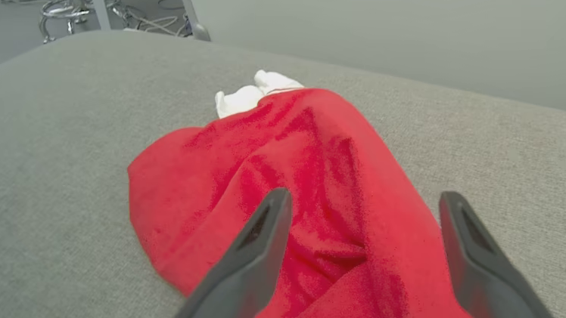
<question>What is the depth separation between pixel x=155, y=232 and pixel x=119, y=172, the farther of the two? Round it.</question>
<answer>Estimated 8 centimetres.</answer>
<question>Which is closer: the red cloth at x=321, y=198, pixel x=480, y=60?</question>
<answer>Going with the red cloth at x=321, y=198.</answer>
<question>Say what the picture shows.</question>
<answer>A rumpled red cloth lies on a grey speckled surface between two dark gripper fingers, with something white showing behind it and some cables in the background.</answer>
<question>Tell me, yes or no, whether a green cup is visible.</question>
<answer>No, there's no green cup.</answer>
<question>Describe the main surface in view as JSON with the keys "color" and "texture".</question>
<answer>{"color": "grey", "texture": "finely speckled"}</answer>
